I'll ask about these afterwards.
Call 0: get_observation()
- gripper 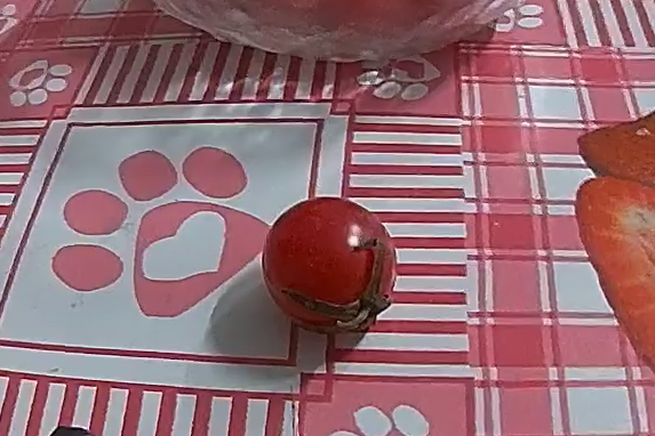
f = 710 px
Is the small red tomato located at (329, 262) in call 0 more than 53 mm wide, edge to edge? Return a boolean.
false
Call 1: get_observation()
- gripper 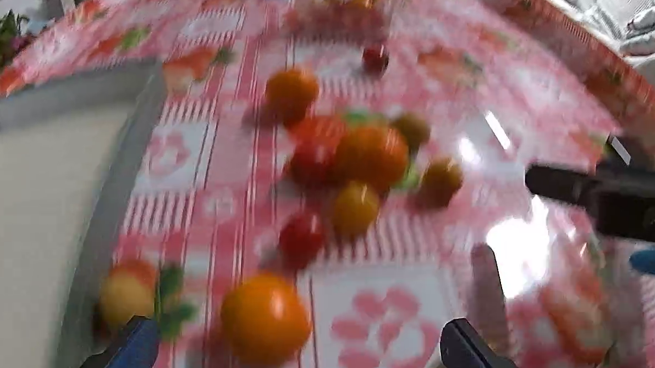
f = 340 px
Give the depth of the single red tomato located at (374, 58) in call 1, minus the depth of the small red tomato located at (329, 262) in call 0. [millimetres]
146
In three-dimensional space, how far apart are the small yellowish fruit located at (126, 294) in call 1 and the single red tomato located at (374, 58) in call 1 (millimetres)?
257
